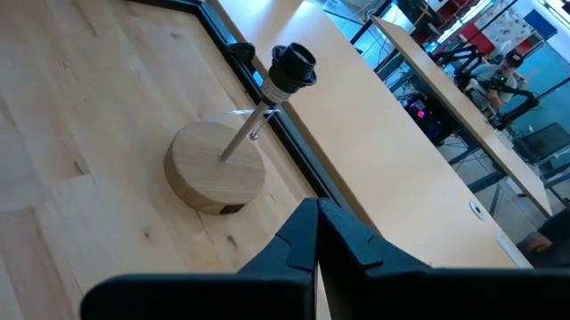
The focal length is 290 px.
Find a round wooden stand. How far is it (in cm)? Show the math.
Position in the image: (216, 186)
Edge pixels: (173, 140), (253, 197)
Apparent size = √((253 − 173)² + (197 − 140)²) = 98 px
Real size ≈ 12.9 cm
Distance = focal length × real size / apparent size = 290 × 12.9 / 98 = 38.2 cm
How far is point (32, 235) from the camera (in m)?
0.26
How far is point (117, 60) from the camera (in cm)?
44.0
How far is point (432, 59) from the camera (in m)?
2.92
